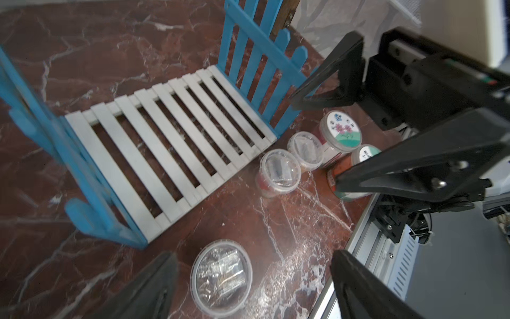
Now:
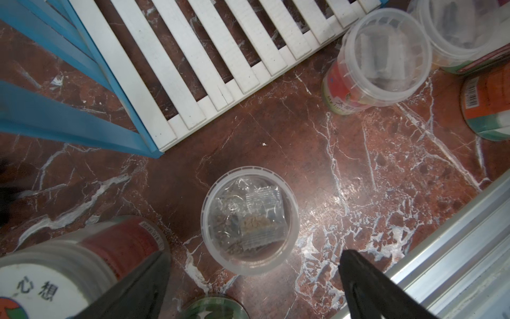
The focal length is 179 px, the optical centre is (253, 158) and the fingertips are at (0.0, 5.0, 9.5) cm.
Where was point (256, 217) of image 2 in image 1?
[226, 274]
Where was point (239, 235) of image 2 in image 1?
[216, 289]
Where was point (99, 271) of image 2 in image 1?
out of view
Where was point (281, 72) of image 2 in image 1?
[230, 177]
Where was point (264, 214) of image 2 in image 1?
[231, 270]
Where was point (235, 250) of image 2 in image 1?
[214, 301]
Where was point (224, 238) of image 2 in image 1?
[206, 294]
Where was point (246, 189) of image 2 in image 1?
[217, 255]
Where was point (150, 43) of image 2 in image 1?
[140, 165]
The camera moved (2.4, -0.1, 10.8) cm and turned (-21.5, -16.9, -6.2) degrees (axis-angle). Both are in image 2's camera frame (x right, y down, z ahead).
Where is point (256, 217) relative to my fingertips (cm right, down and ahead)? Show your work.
Same point in image 1: (226, 274)
Lens distortion: small, but non-square pixels can throw off triangulation
Estimated depth ≈ 12.7 cm
Right of the camera ≈ 0.2 cm
Down from the camera ≈ 3.9 cm
From the fingertips = (right, down, depth) - fingertips = (0.2, 3.9, 12.7) - (0.0, 5.0, 9.5) = (0.2, -1.1, 3.2) cm
Between the fingers? no
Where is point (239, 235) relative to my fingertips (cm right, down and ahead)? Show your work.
Same point in image 1: (216, 289)
Lens distortion: small, but non-square pixels can throw off triangulation
Estimated depth ≈ 12.5 cm
Right of the camera ≈ -1.0 cm
Down from the camera ≈ 5.0 cm
From the fingertips = (right, down, depth) - fingertips = (-1.0, 5.0, 12.5) - (0.0, 5.0, 9.5) = (-1.0, 0.0, 3.0) cm
Between the fingers? no
